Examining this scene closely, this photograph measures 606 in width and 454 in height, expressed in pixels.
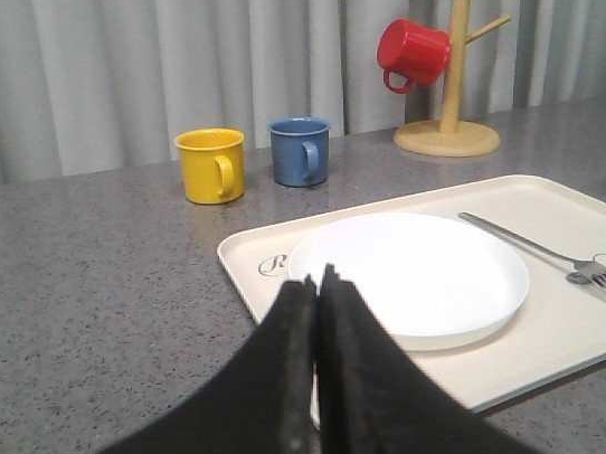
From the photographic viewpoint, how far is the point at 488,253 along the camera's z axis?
1.517ft

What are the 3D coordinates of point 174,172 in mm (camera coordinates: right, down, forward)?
(-168, -71, 724)

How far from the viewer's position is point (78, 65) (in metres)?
0.679

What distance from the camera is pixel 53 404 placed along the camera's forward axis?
0.346 meters

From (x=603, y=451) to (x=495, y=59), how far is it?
29.54 inches

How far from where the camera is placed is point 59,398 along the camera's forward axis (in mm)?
351

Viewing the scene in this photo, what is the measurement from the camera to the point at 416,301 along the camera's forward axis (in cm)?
42.2

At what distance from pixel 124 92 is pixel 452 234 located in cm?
47.3

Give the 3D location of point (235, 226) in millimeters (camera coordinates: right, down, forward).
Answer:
(-69, -1, 566)

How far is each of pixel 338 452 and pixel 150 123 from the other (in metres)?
0.726

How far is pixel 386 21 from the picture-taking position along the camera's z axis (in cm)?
80.8

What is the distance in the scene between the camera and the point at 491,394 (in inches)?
13.11

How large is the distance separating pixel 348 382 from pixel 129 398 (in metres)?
0.301

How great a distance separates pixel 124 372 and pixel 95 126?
439mm

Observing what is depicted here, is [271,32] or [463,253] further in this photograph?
[271,32]

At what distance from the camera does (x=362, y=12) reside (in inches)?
31.42

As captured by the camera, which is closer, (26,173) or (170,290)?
(170,290)

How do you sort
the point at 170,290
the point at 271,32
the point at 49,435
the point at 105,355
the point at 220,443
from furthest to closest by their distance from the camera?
1. the point at 271,32
2. the point at 170,290
3. the point at 105,355
4. the point at 49,435
5. the point at 220,443

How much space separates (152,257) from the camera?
20.18 inches

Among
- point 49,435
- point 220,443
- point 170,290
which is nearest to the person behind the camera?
point 220,443

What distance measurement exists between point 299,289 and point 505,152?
2.295ft

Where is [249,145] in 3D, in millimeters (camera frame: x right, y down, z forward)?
(-79, -121, 817)

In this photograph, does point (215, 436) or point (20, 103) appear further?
point (20, 103)
